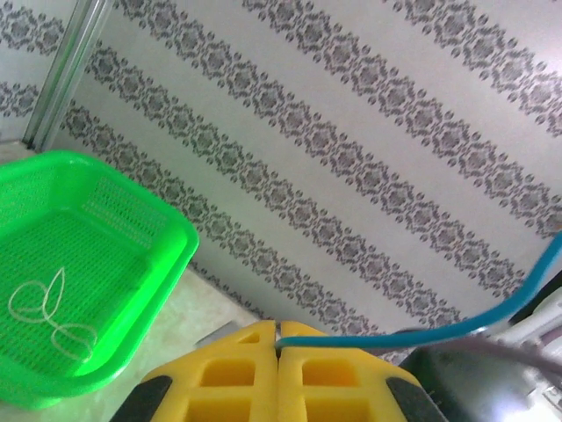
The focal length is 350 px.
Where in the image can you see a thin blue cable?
[421, 335]

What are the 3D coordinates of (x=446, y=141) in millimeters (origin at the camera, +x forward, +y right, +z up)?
(593, 296, 124)

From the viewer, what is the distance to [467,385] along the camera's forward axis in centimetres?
16.4

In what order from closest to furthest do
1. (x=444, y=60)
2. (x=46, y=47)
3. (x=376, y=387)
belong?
(x=376, y=387) → (x=444, y=60) → (x=46, y=47)

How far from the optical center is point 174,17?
0.613m

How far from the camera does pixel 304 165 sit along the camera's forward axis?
649mm

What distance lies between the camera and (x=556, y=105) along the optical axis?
548 millimetres

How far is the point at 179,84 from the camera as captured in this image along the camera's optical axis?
64.7cm

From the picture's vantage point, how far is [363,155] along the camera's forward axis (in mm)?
625

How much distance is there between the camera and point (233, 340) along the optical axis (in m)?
0.079

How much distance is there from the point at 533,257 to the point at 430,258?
0.583ft

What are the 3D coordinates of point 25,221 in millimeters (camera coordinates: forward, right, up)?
(503, -368, -12)

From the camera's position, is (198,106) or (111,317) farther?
(198,106)

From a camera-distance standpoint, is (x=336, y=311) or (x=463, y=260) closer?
(x=463, y=260)

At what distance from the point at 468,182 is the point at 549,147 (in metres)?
0.132

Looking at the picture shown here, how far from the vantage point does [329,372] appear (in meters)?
0.072

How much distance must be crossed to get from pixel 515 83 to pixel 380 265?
382 mm

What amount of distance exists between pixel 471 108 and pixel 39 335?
700 millimetres
